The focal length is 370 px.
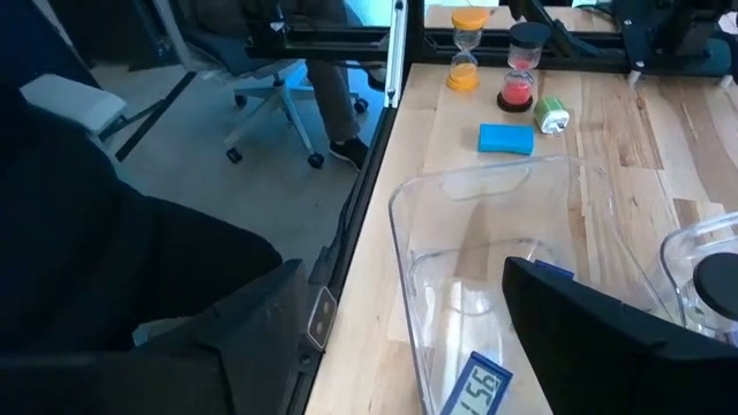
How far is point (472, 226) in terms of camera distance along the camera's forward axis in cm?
39.3

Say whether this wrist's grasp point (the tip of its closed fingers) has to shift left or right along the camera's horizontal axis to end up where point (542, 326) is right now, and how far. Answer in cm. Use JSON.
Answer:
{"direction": "right", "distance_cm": 2.8}

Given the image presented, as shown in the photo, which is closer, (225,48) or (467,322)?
(467,322)

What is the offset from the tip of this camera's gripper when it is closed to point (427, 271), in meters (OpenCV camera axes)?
(0.040, 0.043, 0.259)

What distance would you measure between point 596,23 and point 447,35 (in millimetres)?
245

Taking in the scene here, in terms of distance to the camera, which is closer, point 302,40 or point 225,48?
point 302,40

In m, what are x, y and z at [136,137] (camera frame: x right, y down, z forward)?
(-1.236, -0.365, 1.915)

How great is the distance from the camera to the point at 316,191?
156.1cm

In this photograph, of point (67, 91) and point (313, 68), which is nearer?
point (67, 91)

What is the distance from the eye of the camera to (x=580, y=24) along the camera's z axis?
602 mm

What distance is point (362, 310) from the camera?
35.1 cm

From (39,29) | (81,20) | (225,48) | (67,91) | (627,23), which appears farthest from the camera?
(81,20)

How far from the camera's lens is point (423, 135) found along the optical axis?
1.592 feet

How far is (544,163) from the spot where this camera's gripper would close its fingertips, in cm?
24.3

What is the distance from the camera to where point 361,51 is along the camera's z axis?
0.60 meters

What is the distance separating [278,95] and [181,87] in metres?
0.82

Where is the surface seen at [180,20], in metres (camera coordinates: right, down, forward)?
(-0.719, -0.692, 1.360)

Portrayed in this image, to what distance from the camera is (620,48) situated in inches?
21.21

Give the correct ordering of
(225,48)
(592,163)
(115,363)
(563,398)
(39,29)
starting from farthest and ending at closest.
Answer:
1. (39,29)
2. (225,48)
3. (592,163)
4. (563,398)
5. (115,363)

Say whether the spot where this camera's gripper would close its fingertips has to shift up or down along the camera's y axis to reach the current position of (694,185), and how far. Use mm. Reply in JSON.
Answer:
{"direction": "up", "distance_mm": 44}

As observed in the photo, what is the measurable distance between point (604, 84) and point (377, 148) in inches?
12.87

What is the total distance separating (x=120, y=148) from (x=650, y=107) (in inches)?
85.42

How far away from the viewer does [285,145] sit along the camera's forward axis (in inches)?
69.01

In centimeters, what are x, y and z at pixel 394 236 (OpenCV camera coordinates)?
(1.4, 2.1, 28.2)

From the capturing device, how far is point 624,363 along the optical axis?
0.205 feet

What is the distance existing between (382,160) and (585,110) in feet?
0.90

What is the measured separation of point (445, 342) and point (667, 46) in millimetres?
501
